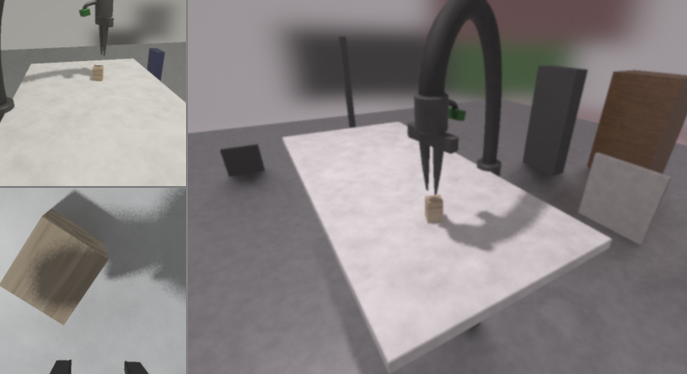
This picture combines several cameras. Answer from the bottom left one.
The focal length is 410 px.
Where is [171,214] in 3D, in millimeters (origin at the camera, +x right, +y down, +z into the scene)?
(48, -40, 252)

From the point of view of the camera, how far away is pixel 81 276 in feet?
0.653

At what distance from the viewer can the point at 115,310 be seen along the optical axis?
10.45 inches

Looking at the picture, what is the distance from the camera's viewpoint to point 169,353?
0.273 m

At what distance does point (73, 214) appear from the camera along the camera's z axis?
250mm

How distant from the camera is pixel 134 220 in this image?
252mm

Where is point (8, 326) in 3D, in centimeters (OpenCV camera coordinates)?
(-5.5, 3.0, 26.6)

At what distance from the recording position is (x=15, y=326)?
26.6cm

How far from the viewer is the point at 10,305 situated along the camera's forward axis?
0.863 feet

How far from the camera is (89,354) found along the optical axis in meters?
0.272

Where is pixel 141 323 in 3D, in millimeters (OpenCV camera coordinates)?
(31, 28, 268)

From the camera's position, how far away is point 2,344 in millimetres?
269
